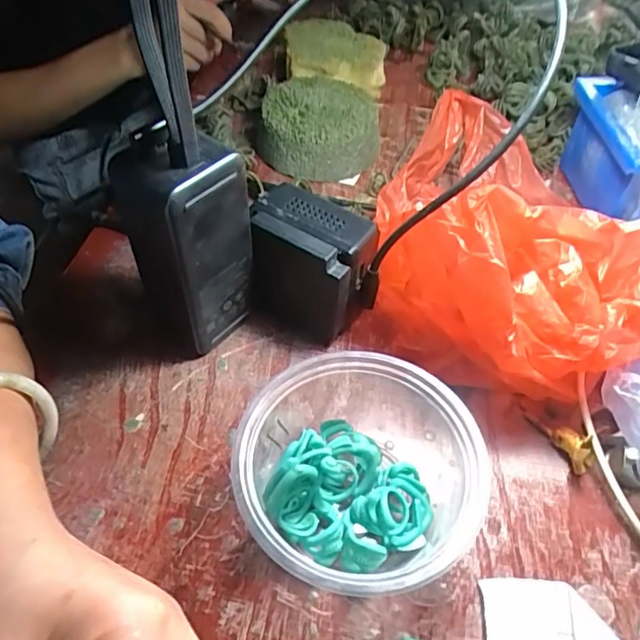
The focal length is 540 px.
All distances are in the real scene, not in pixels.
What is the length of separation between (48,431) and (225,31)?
41.4 centimetres

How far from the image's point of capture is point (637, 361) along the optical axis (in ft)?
0.968

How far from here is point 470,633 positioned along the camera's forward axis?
26.1cm

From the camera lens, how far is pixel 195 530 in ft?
0.937

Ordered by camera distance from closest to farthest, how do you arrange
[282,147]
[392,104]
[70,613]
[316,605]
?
[70,613], [316,605], [282,147], [392,104]

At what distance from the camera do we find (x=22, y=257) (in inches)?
13.46

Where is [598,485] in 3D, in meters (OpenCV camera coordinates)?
(0.159, 0.095, 0.310)

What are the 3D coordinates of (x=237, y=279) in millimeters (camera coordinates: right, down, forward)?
(-51, -25, 337)

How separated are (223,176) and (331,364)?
0.362 feet

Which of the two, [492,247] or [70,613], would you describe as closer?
[70,613]

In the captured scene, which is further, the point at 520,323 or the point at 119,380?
the point at 119,380

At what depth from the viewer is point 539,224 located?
283mm

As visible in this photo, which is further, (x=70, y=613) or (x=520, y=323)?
(x=520, y=323)

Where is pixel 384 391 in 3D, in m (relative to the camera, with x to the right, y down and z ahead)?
(0.040, 0.045, 0.339)

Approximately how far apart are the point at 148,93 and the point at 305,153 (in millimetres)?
234

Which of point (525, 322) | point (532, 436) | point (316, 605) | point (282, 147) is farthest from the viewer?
point (282, 147)

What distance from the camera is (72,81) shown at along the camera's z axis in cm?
57.9

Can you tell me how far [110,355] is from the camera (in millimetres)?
357

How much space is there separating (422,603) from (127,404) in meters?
0.200

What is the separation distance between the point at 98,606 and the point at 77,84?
22.41 inches

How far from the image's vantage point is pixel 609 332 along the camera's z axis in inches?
11.33

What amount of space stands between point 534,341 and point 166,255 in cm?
20.2

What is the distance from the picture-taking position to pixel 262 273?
0.344 metres
